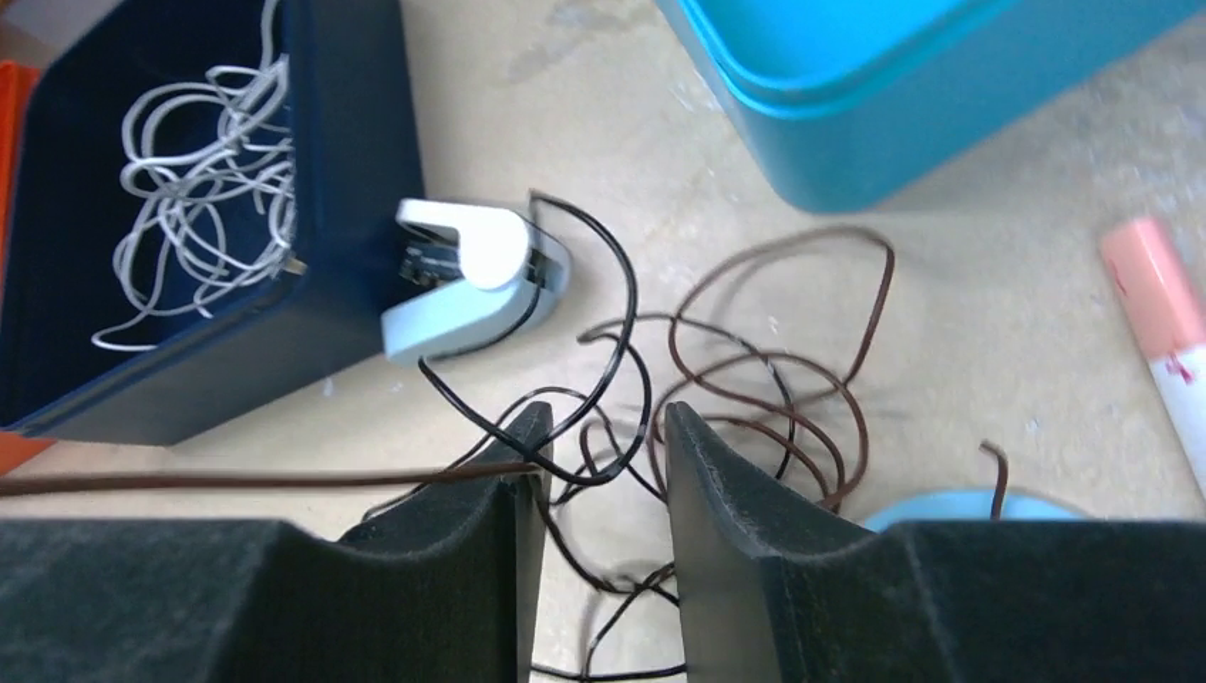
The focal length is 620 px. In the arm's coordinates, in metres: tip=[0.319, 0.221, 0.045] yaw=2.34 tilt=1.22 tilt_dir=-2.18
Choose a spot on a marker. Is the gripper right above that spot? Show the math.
Marker: at (1154, 288)
Spot straight below the gripper: (666, 435)
Offset right in the image ≈ 0.116 m
Offset up in the image ≈ 0.022 m
Image right, in the arm's axes = (cos(yaw), sin(yaw)) = (cos(2.34), sin(2.34)) = (-0.696, 0.718)
Image up, in the arm's axes = (-sin(yaw), cos(yaw)) = (-0.718, -0.696)
Move = offset right × image right + offset up × image up = 0.116 × (-0.696, 0.718) + 0.022 × (-0.718, -0.696) = (-0.097, 0.068) m
New position = tip + move = (0.319, 0.221) + (-0.097, 0.068) = (0.222, 0.289) m
Distance to move = √((-0.097)² + 0.068²) = 0.118 m
Lined up (within 0.02 m)? 0.118 ≥ 0.02, so no
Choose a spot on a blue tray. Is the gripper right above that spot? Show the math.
Blue tray: at (290, 330)
Spot straight below the gripper: (666, 435)
Offset right in the image ≈ -0.117 m
Offset up in the image ≈ 0.037 m
Image right, in the arm's axes = (cos(yaw), sin(yaw)) = (cos(2.34), sin(2.34)) = (-0.696, 0.718)
Image up, in the arm's axes = (-sin(yaw), cos(yaw)) = (-0.718, -0.696)
Move = offset right × image right + offset up × image up = -0.117 × (-0.696, 0.718) + 0.037 × (-0.718, -0.696) = (0.055, -0.110) m
New position = tip + move = (0.319, 0.221) + (0.055, -0.110) = (0.374, 0.111) m
Distance to move = √(0.055² + (-0.110)²) = 0.123 m
Lined up (within 0.02 m)? 0.123 ≥ 0.02, so no
